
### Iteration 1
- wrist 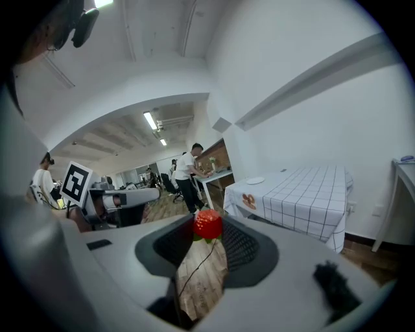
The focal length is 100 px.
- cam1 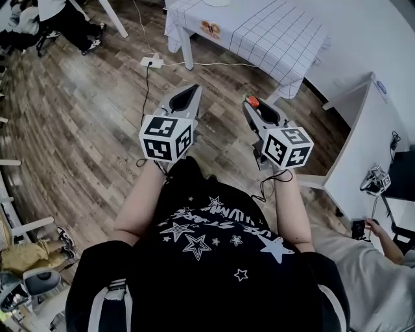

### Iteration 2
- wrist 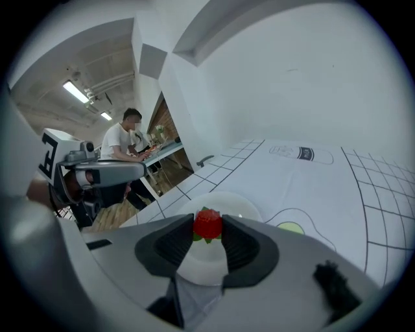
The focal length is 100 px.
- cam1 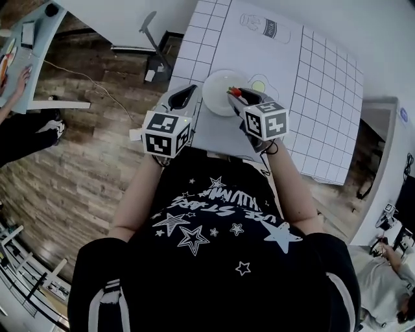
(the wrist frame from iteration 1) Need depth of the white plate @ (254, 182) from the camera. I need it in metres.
0.76
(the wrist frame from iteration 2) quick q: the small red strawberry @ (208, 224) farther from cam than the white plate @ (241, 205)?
No.
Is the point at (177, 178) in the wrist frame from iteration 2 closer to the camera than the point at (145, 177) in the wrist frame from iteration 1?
Yes.
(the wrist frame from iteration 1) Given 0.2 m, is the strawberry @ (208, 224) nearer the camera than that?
Yes.
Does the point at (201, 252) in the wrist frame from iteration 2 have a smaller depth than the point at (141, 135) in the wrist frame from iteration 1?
Yes.
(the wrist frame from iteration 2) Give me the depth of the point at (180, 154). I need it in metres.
1.99
